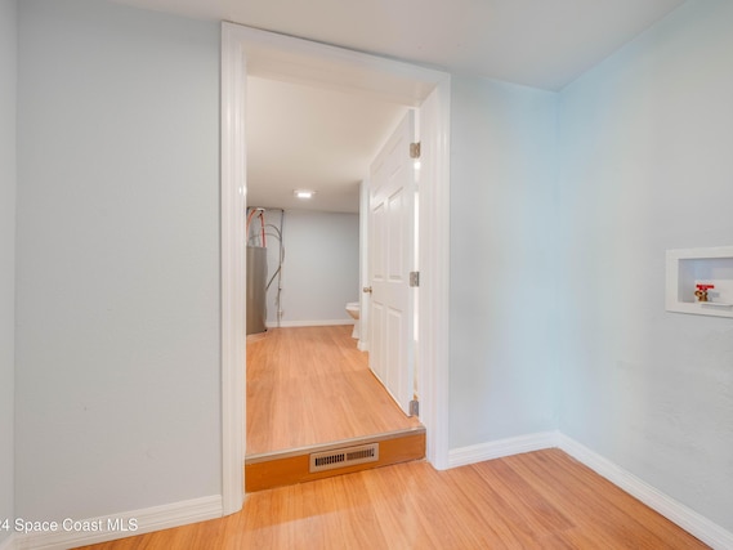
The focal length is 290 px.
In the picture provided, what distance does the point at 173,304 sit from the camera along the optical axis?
3.85ft

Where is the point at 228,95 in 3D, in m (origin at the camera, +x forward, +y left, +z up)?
(1.20, 0.56, 0.73)

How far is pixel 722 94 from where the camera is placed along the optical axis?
990mm

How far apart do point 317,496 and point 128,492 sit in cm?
72

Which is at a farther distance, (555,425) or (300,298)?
(300,298)

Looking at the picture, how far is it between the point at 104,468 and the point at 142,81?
146cm

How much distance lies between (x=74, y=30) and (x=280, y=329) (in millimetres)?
4111

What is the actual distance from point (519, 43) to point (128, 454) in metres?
2.33

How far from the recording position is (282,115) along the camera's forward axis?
6.56 feet

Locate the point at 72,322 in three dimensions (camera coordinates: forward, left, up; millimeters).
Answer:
(1092, 1060, -172)

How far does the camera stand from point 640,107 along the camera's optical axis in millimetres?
1233

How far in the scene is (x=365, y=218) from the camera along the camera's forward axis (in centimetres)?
344

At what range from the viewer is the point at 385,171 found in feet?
7.28

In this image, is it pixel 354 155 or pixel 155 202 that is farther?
pixel 354 155

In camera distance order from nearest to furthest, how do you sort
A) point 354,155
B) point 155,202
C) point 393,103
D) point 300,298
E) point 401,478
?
point 155,202, point 401,478, point 393,103, point 354,155, point 300,298

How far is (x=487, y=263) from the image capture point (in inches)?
59.9

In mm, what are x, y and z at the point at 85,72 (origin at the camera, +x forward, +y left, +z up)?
(1100, 1023, 740)

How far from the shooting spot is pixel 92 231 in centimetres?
111

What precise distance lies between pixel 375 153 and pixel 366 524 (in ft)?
8.34

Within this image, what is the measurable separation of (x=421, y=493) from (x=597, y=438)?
3.04 ft

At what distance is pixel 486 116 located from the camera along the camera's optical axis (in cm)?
152

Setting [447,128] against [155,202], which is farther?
[447,128]

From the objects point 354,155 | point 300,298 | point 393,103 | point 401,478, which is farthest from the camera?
point 300,298
